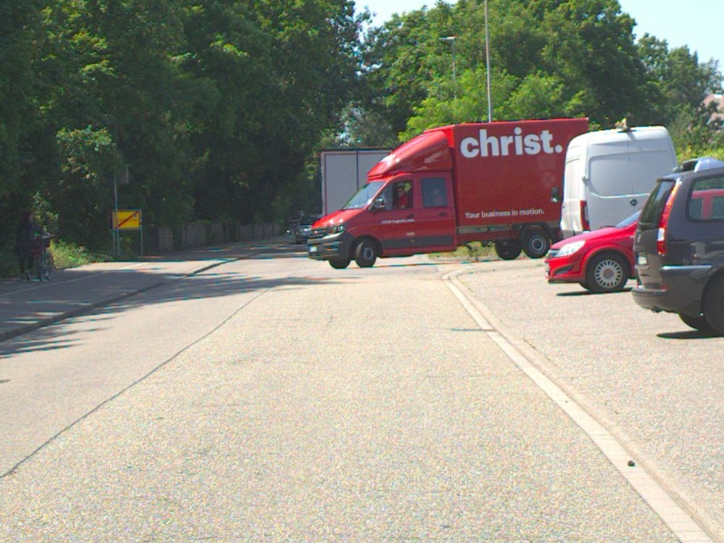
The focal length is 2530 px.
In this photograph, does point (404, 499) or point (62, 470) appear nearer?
point (404, 499)

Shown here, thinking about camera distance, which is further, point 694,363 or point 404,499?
point 694,363

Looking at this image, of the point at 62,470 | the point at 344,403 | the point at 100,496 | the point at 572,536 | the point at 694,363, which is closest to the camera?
the point at 572,536

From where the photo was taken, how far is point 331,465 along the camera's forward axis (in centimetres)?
1432

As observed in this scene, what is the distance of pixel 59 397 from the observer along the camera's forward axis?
67.6 feet

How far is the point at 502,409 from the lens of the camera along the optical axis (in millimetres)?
17851

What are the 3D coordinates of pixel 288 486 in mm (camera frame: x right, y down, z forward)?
(-381, 1114, 13220)

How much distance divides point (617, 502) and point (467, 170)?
49.6 m

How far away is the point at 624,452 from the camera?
14668 millimetres

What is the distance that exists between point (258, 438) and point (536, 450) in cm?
195

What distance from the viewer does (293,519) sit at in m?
11.8

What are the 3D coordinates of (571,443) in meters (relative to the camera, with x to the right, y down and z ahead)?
(1.26, 1.03, 15.20)

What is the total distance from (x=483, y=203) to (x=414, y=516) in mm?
50082

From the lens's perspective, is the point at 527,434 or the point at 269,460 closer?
the point at 269,460

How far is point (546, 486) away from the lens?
43.0 feet

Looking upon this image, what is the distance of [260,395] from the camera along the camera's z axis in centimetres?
1963

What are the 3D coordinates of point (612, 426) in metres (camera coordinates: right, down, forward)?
(1.61, 0.99, 16.30)

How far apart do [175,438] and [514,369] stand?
6.75m

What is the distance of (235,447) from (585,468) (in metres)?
2.56

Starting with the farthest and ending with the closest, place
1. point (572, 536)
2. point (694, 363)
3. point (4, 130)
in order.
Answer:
1. point (4, 130)
2. point (694, 363)
3. point (572, 536)

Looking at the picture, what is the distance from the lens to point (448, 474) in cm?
1371

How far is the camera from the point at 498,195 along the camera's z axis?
61812 mm

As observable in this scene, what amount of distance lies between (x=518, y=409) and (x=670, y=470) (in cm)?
424
